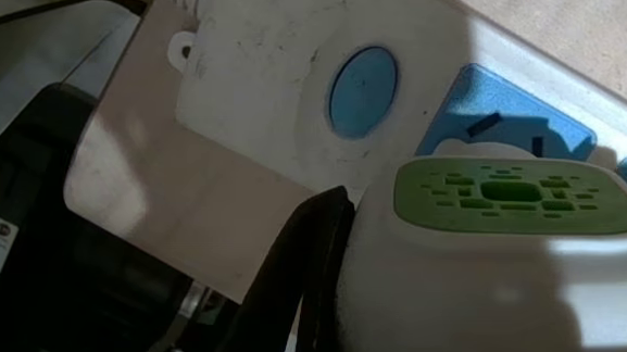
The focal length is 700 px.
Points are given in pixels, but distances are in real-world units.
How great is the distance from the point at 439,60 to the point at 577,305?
4.17 inches

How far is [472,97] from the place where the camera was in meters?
0.17

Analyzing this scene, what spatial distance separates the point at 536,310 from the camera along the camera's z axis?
7.7cm

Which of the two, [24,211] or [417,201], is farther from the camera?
[24,211]

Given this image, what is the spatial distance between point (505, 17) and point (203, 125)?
0.270 feet

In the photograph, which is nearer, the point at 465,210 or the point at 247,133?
the point at 465,210

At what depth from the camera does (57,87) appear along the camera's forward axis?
73.8cm

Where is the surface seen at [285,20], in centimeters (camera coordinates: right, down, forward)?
(-0.6, -3.8, 18.1)

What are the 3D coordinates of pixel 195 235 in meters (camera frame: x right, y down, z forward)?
(-0.032, 0.017, 0.204)

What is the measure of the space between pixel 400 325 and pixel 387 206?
0.02 meters

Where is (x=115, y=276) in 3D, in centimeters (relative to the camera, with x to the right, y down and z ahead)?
(-21.4, 11.3, 82.8)

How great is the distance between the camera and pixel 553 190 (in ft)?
0.31

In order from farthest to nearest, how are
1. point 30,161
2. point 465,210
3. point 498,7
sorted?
point 30,161 → point 498,7 → point 465,210

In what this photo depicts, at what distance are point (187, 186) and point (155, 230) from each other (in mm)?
16

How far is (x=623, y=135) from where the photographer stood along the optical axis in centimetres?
17.1

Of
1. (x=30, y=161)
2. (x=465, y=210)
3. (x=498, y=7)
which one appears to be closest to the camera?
(x=465, y=210)

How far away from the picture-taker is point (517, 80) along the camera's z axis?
0.17m

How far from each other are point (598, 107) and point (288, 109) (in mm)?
79

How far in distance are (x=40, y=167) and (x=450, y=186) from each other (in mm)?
761

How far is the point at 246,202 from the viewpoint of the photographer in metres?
0.20

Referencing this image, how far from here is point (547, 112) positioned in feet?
0.56

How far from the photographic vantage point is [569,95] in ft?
0.56
